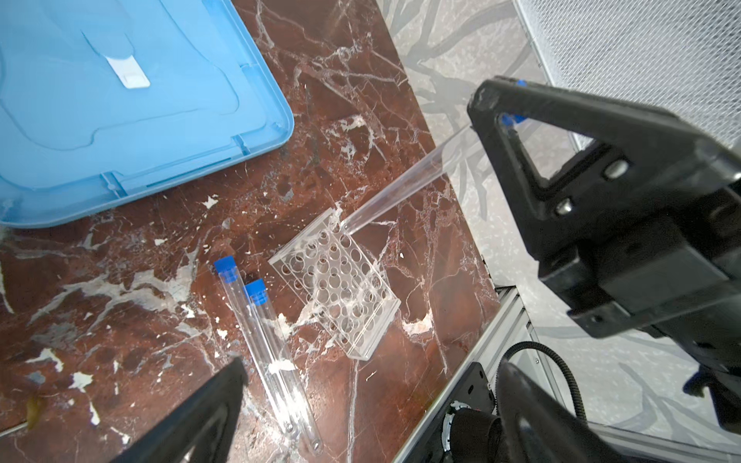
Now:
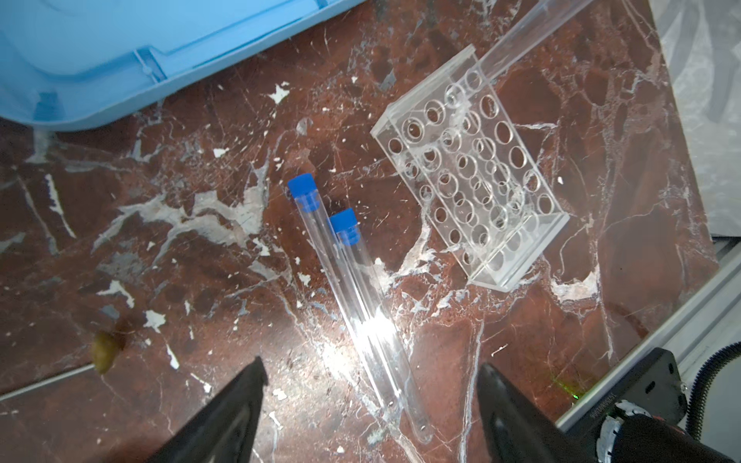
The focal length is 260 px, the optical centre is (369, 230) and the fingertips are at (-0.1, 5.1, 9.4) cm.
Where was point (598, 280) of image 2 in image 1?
[432, 319]
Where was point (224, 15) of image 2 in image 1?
[174, 154]
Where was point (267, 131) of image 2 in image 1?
[199, 226]
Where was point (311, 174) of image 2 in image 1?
[232, 255]
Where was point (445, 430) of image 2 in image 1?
[334, 447]
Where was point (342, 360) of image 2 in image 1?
[251, 397]
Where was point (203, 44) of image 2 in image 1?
[156, 171]
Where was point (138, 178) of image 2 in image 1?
[85, 262]
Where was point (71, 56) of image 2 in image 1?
[47, 176]
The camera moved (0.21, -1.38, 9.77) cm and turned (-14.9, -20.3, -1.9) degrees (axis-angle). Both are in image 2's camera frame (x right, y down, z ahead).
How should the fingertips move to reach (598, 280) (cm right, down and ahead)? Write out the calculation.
Match in image 1: (432, 319)
Lens distortion: small
Without the rotation = (432, 319) rotated by (14.9, 20.3, 1.9) degrees = (534, 260)
Parallax in x = 534 - 598 = -64 px
Pixels from centre = 534 - 369 = 165 px
Depth = (focal length × move right - pixels from centre × move ahead) / parallax = (260 × 0.21 - 165 × 9.77) / (-64) = (54.6 - 1612.05) / (-64) = -1557.45 / (-64) = 24.3 cm
Right of the camera ≈ 21.5 cm
Down from the camera ≈ 4.4 cm
Offset = (right, down, depth) - fingertips = (21.5, 4.4, 24.3) - (-0.1, 5.1, 9.4) = (21.6, -0.7, 14.9) cm
Between the fingers? no
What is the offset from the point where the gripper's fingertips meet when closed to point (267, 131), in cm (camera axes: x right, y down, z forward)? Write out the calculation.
Match in image 1: (199, 226)
Lens distortion: small
Without the rotation = (199, 226) rotated by (14.9, 20.3, 1.9) degrees = (307, 158)
Parallax in x = 307 - 267 = 40 px
Pixels from centre = 307 - 369 = -62 px
Depth = (focal length × move right - pixels from centre × move ahead) / parallax = (260 × 0.21 - (-62) × 9.77) / 40 = (54.6 - (-605.74)) / 40 = 660.34 / 40 = 16.5 cm
Right of the camera ≈ -6.5 cm
Down from the camera ≈ -5.9 cm
Offset = (right, down, depth) - fingertips = (-6.5, -5.9, 16.5) - (-0.1, 5.1, 9.4) = (-6.4, -11.0, 7.1) cm
Between the fingers? no
